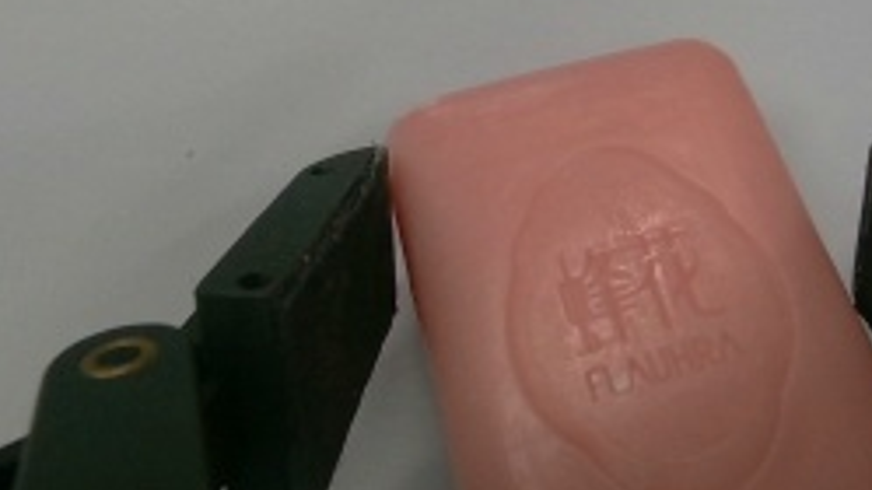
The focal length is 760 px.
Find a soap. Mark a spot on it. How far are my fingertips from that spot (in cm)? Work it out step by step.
Where the fingertips would meet: pixel (611, 204), depth: about 11.4 cm
Soap: pixel (677, 428), depth: about 8.5 cm
Ahead = object depth - fingertip depth = 8.5 - 11.4 = -2.9 cm
Right of the fingertips: about 0.5 cm
Down from the fingertips: about 2.3 cm
Distance = sqrt(ahead^2 + right^2 + down^2) = sqrt((-2.9)^2 + 0.5^2 + 2.3^2) = 3.7 cm
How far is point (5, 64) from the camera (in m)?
0.142
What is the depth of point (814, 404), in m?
0.087
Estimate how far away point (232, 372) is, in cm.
6.8
